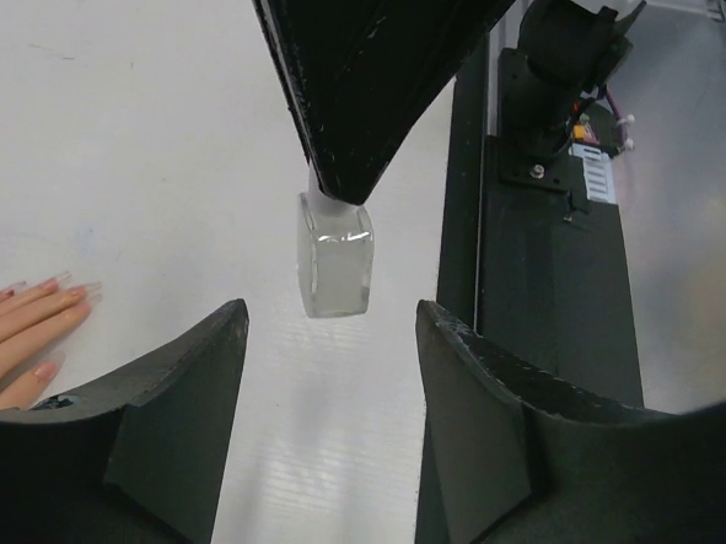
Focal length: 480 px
How far should I advance the hand so its fingertips are level with the small bottle at (334, 227)? Measure in millimetres. Roughly is fine. Just the number.
17
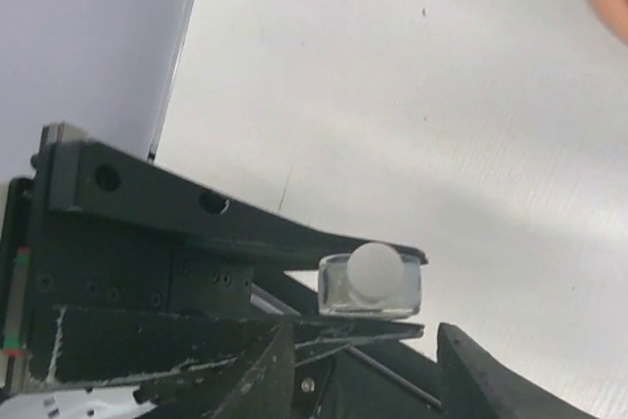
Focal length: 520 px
How far should I advance the hand so its fingertips are level with the small bottle at (372, 281)? Measure in millimetres. Roughly is fine. Just the number.
10
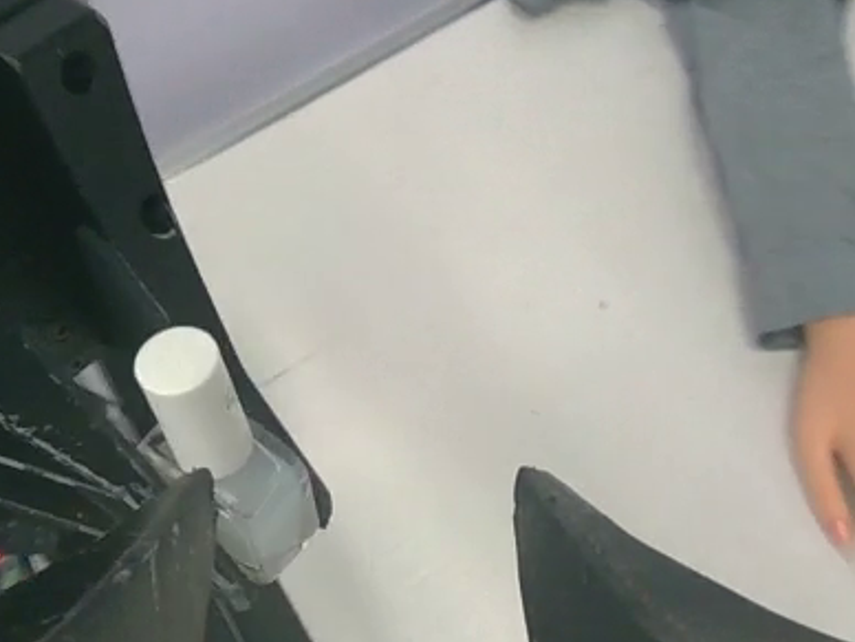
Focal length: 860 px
How far should I advance the hand so its fingertips are level with the small bottle at (206, 431)? Measure in millimetres. Roughly is fine. Just the number.
13
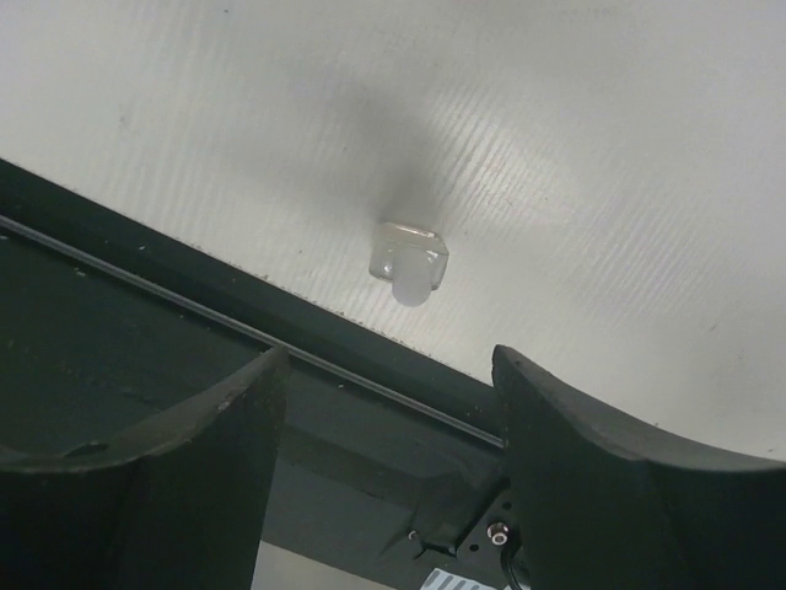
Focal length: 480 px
How far should I advance the hand so its fingertips are level with the small bottle at (408, 255)? Measure in millimetres. Roughly is fine. Just the number.
67
